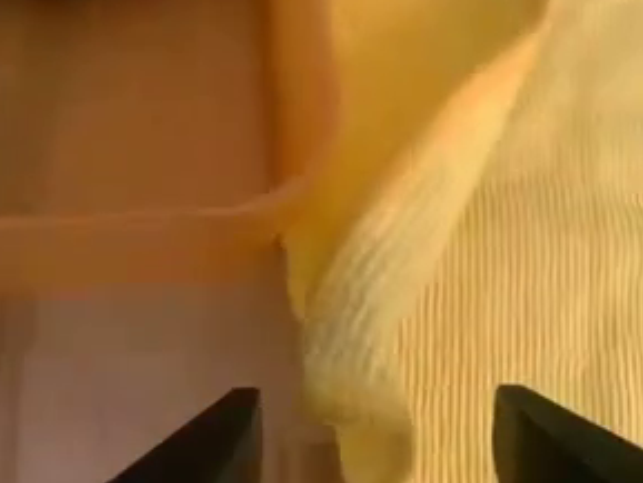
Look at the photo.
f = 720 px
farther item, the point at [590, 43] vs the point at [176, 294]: point at [590, 43]
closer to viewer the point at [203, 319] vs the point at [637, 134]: point at [203, 319]
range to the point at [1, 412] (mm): 161
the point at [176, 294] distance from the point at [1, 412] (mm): 48
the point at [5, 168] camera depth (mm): 178
